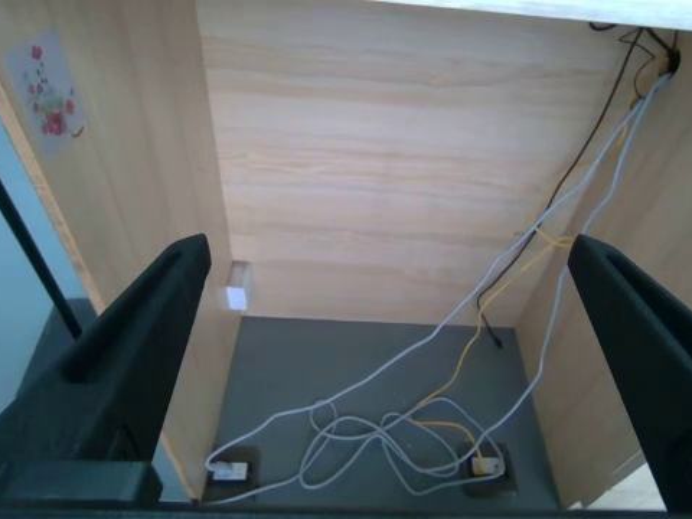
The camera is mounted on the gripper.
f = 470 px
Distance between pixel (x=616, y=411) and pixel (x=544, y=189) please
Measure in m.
0.447 m
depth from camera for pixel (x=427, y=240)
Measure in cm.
109.7 cm
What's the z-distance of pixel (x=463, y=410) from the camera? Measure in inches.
45.6 in
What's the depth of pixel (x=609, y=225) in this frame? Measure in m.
0.921 m
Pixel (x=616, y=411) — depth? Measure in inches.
34.8 in
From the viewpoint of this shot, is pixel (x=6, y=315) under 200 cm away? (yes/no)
Yes
